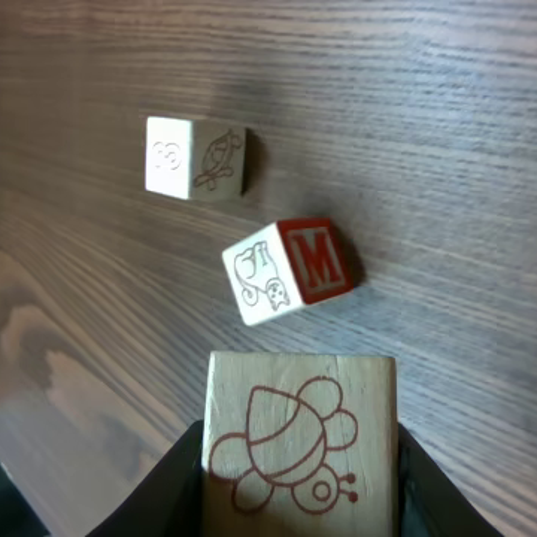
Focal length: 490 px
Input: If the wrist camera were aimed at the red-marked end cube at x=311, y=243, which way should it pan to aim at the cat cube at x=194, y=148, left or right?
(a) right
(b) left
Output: (b)
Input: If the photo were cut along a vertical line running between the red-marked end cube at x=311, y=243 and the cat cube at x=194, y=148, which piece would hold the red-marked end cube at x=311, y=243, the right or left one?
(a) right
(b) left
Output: (a)
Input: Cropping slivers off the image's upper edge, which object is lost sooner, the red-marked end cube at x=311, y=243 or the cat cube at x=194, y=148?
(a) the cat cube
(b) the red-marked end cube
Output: (a)
